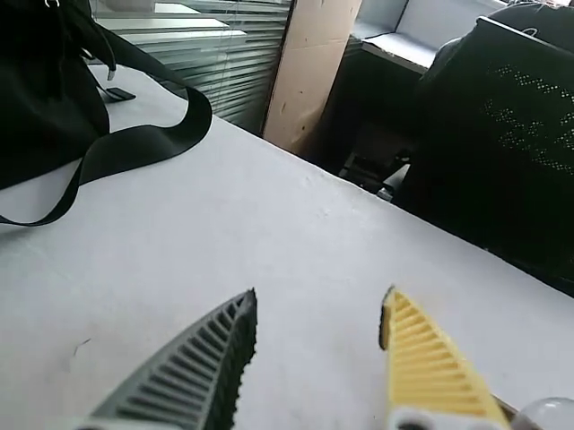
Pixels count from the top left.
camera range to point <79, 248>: 0.238 m.
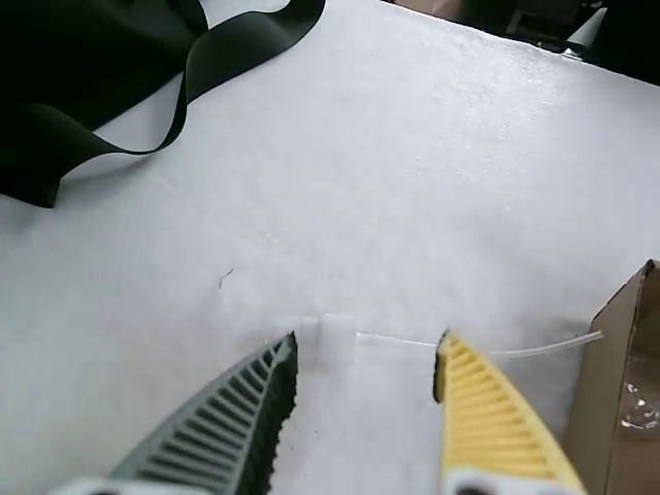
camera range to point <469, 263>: 0.248 m.
